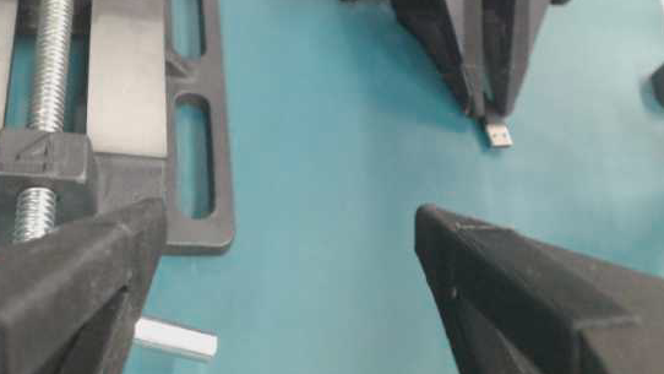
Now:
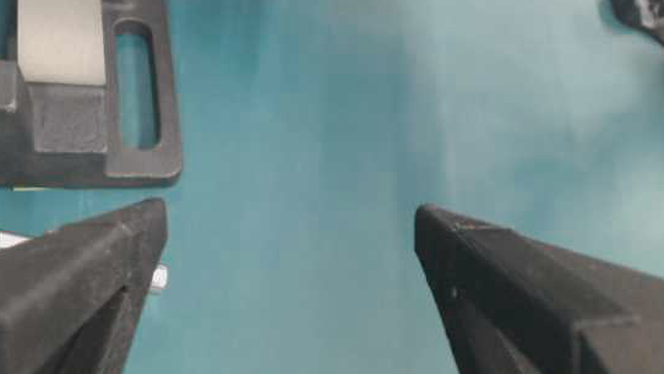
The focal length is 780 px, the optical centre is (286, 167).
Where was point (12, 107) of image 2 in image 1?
[83, 178]
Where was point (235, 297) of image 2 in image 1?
[280, 367]
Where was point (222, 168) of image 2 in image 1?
[271, 239]
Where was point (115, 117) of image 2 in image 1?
[173, 186]
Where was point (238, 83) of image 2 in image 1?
[289, 157]
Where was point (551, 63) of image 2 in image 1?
[593, 145]
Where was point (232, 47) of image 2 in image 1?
[284, 121]
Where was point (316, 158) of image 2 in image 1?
[362, 233]
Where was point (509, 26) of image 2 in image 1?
[552, 108]
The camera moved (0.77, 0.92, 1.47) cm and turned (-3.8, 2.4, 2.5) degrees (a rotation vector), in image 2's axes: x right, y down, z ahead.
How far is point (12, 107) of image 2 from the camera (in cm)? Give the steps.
Same point in image 1: (83, 178)
Lens distortion: small
With the camera's turn undone = (83, 178) rotated by (3.8, -2.4, -2.5) degrees = (47, 136)
Shift in x = 47 - 12 = 35 px
Pixels from centre = 47 - 286 = -239 px
Depth = (focal length * move right - pixels from centre * move ahead) / shift = (780 * 0.77 - (-239) * 1.47) / 35 = (600.6 - (-351.33)) / 35 = 951.93 / 35 = 27.2 cm
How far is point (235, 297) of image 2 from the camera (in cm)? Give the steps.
Same point in image 1: (280, 367)
Lens distortion: small
With the camera's turn undone = (280, 367) rotated by (3.8, -2.4, -2.5) degrees = (255, 314)
Shift in x = 255 - 235 = 20 px
Pixels from centre = 255 - 286 = -31 px
Depth = (focal length * move right - pixels from centre * move ahead) / shift = (780 * 0.77 - (-31) * 1.47) / 20 = (600.6 - (-45.57)) / 20 = 646.17 / 20 = 32.3 cm
